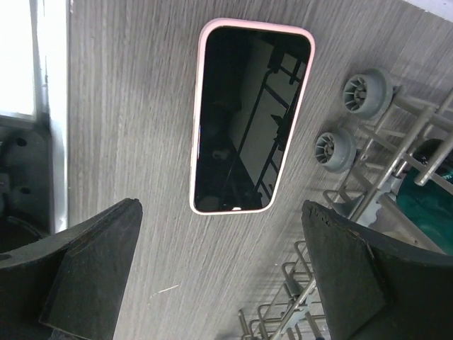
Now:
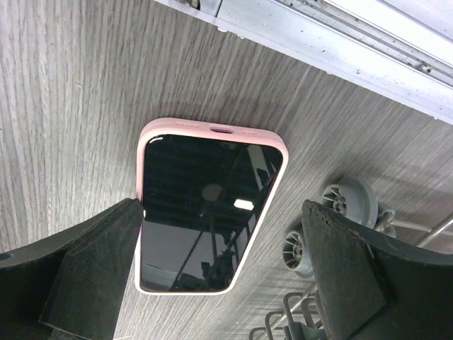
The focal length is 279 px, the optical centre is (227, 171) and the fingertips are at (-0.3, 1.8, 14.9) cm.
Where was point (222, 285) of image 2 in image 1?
[266, 200]
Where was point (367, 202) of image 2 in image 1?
[384, 85]
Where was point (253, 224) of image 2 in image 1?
[286, 135]
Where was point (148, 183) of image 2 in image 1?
[207, 76]
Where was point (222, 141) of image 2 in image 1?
[260, 30]
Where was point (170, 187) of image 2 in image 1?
[223, 80]
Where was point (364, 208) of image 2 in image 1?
[382, 90]
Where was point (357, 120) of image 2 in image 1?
[364, 15]
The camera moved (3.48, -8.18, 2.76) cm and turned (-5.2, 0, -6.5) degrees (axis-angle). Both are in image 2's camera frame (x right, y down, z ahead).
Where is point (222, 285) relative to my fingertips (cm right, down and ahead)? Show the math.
In image 1: (266, 200)
Lens distortion: small
With the camera's turn undone = (266, 200) rotated by (5.2, 0, 6.5) degrees = (264, 179)
Parallax in y = 179 − 285 = -106 px
Pixels from centre = 179 − 171 = 8 px
Depth = (focal length × move down − pixels from centre × move ahead) ÷ parallax = (279 × (-8.18) − 8 × 2.76) ÷ (-106) = (-2282.22 − 22.08) ÷ (-106) = -2304.3 ÷ (-106) = 21.7 cm
Right of the camera = (x − centre x) × depth ÷ focal length = (222 − 227) × 21.7 ÷ 279 = -0.4 cm
Down from the camera = (y − centre y) × depth ÷ focal length = (285 − 171) × 21.7 ÷ 279 = 8.9 cm
Offset = (right, down, depth) − fingertips = (-0.4, 8.9, 21.7) − (-0.3, 1.8, 14.9) = (-0.1, 7.1, 6.8) cm
Between the fingers? no
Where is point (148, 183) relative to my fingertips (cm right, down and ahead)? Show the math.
In image 1: (207, 76)
Lens distortion: small
With the camera's turn undone = (207, 76) rotated by (5.2, 0, 6.5) degrees = (219, 45)
Parallax in y = 45 − 183 = -138 px
Pixels from centre = 45 − 171 = -126 px
Depth = (focal length × move down − pixels from centre × move ahead) ÷ parallax = (279 × (-8.18) − (-126) × 2.76) ÷ (-138) = (-2282.22 − (-347.76)) ÷ (-138) = -1934.46 ÷ (-138) = 14.0 cm
Right of the camera = (x − centre x) × depth ÷ focal length = (148 − 227) × 14.0 ÷ 279 = -4.0 cm
Down from the camera = (y − centre y) × depth ÷ focal length = (183 − 171) × 14.0 ÷ 279 = 0.6 cm
Offset = (right, down, depth) − fingertips = (-4.0, 0.6, 14.0) − (-0.3, 1.8, 14.9) = (-3.7, -1.2, -0.9) cm
Between the fingers? maybe
